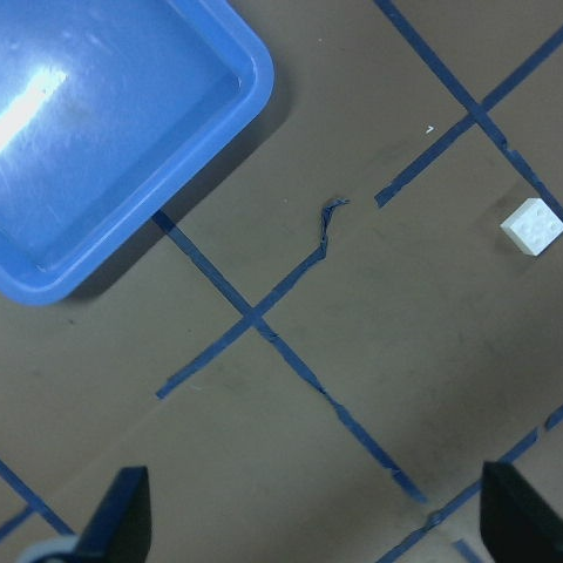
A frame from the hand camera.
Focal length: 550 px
For the fingers to point straight at the small white square plastic brick, how much horizontal and vertical travel is needed (cm)?
Answer: 18.8 right, then 7.1 up
How far must I push the gripper forward so the fingertips line up with the small white square plastic brick (cm)? Number only.
Answer: 26.8
